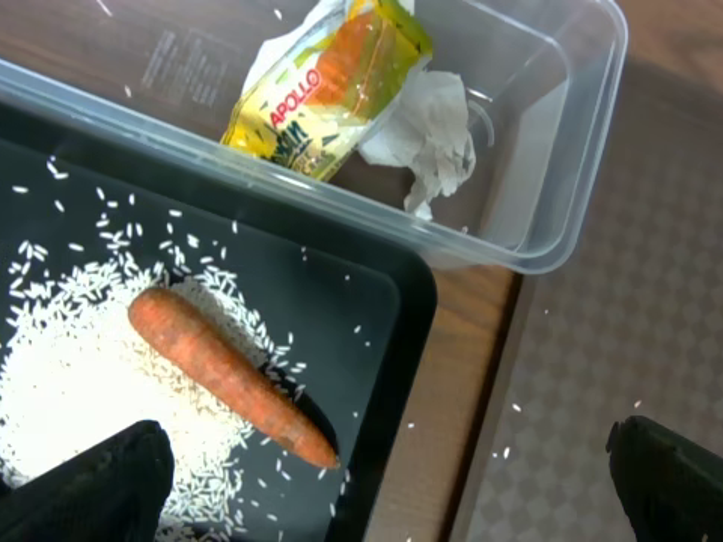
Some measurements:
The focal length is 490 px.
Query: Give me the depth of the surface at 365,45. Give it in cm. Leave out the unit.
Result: 22.0
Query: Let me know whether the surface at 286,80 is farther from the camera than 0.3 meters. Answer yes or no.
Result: no
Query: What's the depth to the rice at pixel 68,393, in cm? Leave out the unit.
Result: 24.9
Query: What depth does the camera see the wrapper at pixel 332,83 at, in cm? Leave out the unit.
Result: 22.6
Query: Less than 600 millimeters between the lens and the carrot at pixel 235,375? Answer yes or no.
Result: yes
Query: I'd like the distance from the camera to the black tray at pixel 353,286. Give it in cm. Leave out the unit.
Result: 27.5
